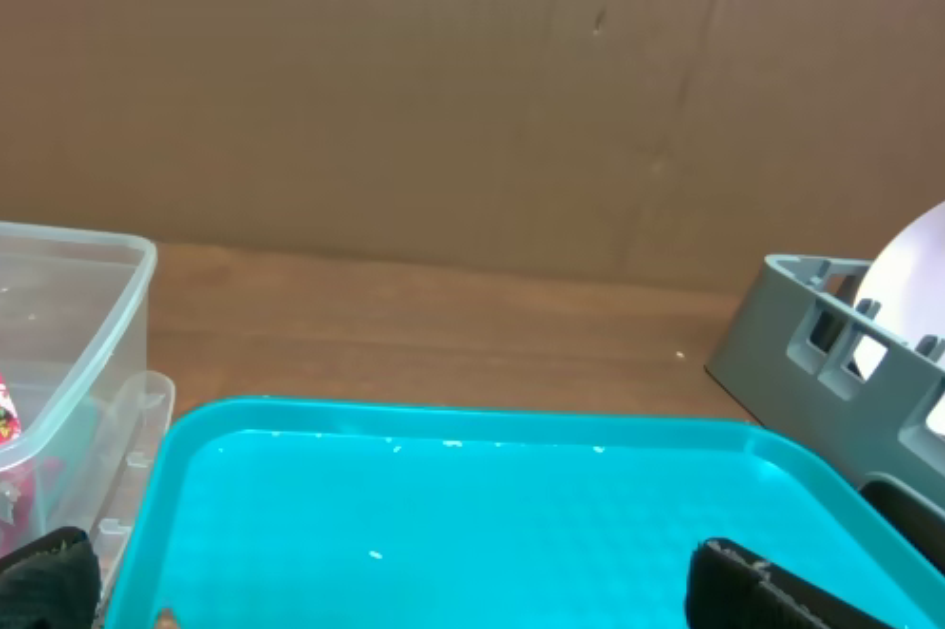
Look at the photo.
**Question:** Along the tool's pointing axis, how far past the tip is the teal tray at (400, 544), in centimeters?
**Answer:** 16.3

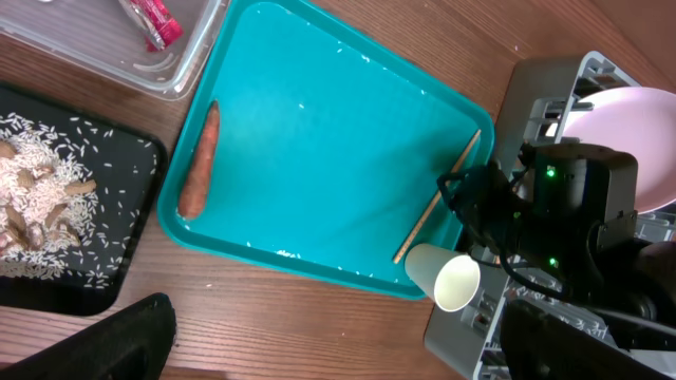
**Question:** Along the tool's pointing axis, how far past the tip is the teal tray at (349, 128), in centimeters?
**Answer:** 35.9

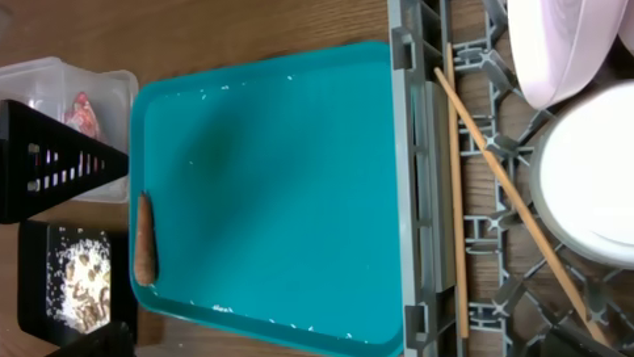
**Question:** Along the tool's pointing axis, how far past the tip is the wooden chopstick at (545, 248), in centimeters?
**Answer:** 18.1

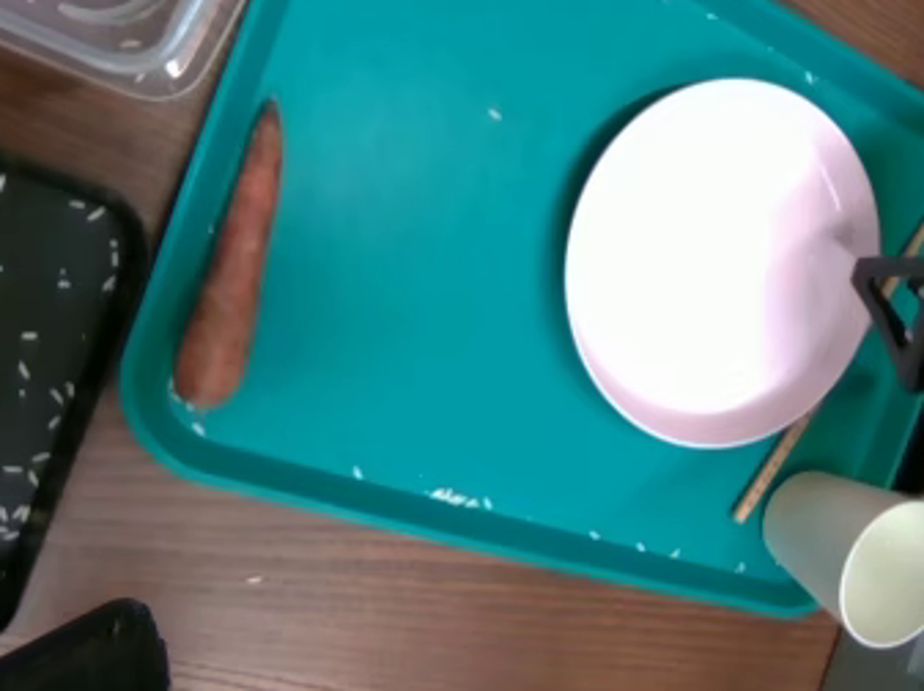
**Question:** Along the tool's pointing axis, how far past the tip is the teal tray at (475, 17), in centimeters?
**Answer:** 34.9

